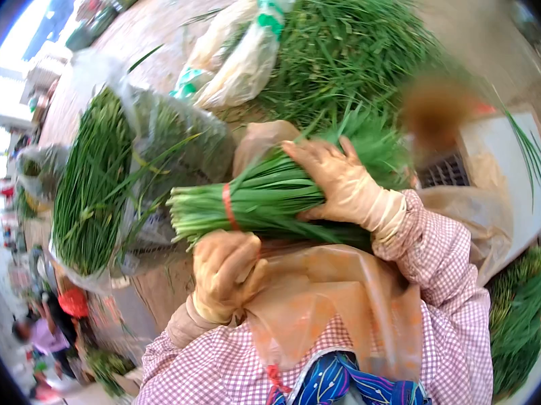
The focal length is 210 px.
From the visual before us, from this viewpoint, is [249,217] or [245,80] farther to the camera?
[245,80]

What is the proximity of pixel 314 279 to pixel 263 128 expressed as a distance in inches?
10.42

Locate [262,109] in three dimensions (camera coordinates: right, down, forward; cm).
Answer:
(-3.4, -35.9, 74.0)

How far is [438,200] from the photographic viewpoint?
31.2cm

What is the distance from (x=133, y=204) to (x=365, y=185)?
0.437m

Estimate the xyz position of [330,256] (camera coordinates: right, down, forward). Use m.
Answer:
(0.077, 0.069, 0.255)

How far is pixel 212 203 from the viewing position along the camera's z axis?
0.286 metres

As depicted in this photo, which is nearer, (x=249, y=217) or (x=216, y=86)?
(x=249, y=217)

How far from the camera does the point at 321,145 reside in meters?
0.286

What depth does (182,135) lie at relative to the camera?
0.465 m

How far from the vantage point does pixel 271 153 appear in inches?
12.86

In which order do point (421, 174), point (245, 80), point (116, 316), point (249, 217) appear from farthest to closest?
point (116, 316)
point (245, 80)
point (421, 174)
point (249, 217)

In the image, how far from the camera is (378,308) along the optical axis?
0.547ft

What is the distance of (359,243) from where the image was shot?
29.3 cm

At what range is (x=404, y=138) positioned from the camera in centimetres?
57.9

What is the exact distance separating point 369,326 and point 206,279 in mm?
194

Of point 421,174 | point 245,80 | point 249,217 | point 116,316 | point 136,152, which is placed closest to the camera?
point 249,217

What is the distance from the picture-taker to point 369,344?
0.159m

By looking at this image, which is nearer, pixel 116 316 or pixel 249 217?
pixel 249 217

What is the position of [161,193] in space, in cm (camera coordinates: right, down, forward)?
(-25.4, -2.2, 43.4)

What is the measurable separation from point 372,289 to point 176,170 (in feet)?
1.561

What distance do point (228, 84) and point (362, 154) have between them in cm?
56.0

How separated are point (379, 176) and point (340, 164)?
9.4 centimetres
